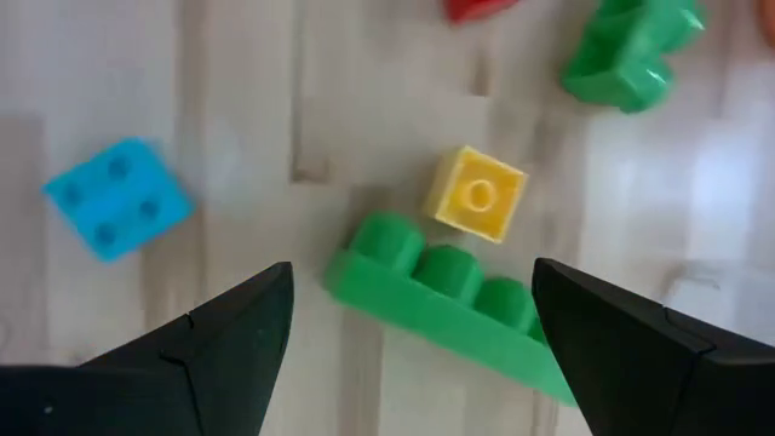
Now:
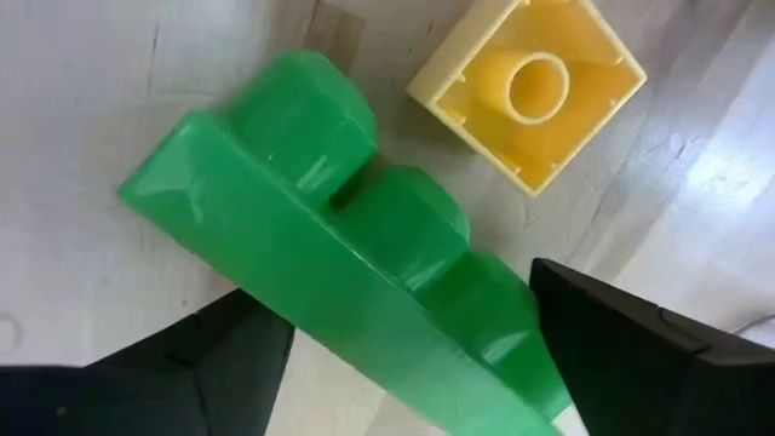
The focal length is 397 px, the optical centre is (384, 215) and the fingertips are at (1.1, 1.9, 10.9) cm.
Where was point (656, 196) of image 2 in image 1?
[572, 221]
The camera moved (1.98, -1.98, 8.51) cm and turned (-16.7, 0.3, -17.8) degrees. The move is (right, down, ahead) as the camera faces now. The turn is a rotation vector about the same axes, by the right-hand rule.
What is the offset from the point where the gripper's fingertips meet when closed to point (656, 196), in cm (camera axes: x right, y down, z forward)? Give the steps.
Match in image 1: (572, 221)
Lens distortion: small
Corrected for the turn = (572, 221) rotated by (16.7, -0.3, 17.8) degrees = (580, 164)
Disparity in x = 580 - 656 = -76 px
Pixels from centre = 580 - 384 = 196 px
Depth = (focal length × move right - pixels from centre × move ahead) / disparity = (397 × 1.98 - 196 × 8.51) / (-76) = (786.06 - 1667.96) / (-76) = -881.9 / (-76) = 11.6 cm
Right of the camera ≈ 8.1 cm
Down from the camera ≈ -0.6 cm
From the fingertips = (right, down, depth) - fingertips = (8.1, -0.6, 11.6) - (1.1, 1.9, 10.9) = (7.0, -2.5, 0.7) cm
Would the fingertips close on that exact spot? no
